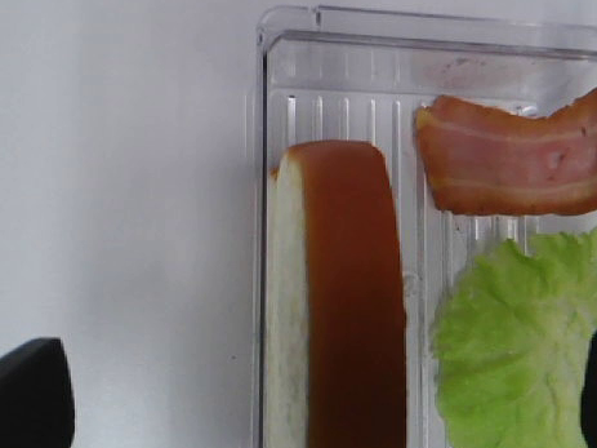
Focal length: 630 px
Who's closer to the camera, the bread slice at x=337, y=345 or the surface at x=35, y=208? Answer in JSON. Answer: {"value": "bread slice at x=337, y=345"}
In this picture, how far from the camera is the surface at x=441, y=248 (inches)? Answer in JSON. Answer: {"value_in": 10.4}
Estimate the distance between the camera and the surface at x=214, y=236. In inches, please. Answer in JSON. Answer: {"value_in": 9.8}
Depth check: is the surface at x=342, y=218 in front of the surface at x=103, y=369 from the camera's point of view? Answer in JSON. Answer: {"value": true}
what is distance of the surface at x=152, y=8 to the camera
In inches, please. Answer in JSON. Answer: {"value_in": 9.8}
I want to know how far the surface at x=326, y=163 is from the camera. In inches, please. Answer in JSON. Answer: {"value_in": 5.2}
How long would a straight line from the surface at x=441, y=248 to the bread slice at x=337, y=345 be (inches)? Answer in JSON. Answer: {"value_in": 6.1}
